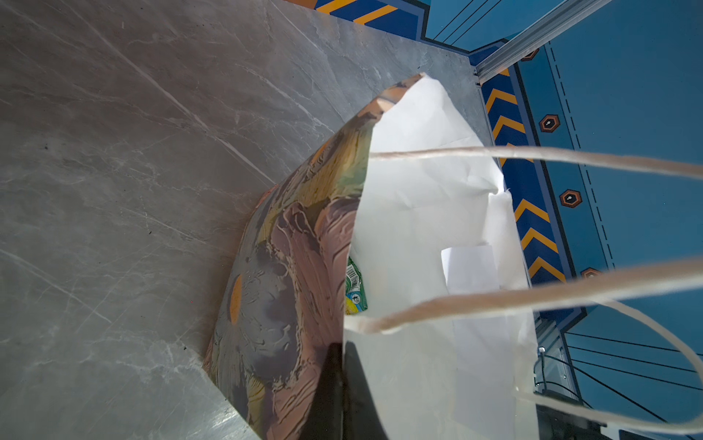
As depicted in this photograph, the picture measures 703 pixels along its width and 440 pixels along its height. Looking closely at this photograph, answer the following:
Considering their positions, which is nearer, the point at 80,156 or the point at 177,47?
the point at 80,156

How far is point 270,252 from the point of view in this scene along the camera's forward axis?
142 mm

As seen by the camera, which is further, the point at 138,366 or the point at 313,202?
the point at 138,366

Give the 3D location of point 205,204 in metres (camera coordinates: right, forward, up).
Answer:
(-0.172, 0.309, 0.014)

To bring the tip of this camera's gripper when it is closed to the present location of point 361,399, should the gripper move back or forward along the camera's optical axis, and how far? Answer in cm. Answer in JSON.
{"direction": "back", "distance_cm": 2.7}

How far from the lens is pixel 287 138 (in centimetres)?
37.9

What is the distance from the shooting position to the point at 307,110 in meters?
0.405

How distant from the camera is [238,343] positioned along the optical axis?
0.168 meters

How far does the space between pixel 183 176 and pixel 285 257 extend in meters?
0.250

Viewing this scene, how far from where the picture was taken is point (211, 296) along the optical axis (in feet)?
0.972

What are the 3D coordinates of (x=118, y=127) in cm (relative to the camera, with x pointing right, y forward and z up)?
(-25.3, 27.7, 9.3)

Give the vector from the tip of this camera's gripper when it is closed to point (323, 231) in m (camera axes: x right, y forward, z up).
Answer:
(-0.007, 0.008, 0.045)

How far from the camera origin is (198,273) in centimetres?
29.3

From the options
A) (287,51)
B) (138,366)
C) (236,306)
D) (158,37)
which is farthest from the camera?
(287,51)

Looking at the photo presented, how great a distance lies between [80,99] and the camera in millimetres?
264

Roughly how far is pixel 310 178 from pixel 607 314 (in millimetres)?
896

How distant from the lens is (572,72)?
2.020ft

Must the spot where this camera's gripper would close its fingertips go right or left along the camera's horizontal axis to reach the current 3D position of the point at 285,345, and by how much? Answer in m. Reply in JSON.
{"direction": "left", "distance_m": 0.027}

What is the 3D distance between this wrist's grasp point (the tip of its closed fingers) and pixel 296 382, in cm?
2.8

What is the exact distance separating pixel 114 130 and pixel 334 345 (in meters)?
0.340

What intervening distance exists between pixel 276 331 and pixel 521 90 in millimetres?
889

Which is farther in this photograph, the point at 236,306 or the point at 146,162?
the point at 146,162

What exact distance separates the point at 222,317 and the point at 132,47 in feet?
1.039

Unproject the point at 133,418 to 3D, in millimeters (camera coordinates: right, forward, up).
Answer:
(-209, 246, -189)

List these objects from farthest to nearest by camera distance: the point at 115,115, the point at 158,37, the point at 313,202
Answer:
the point at 158,37, the point at 115,115, the point at 313,202

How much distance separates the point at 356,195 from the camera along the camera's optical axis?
0.095m

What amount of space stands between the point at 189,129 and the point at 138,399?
0.929 feet
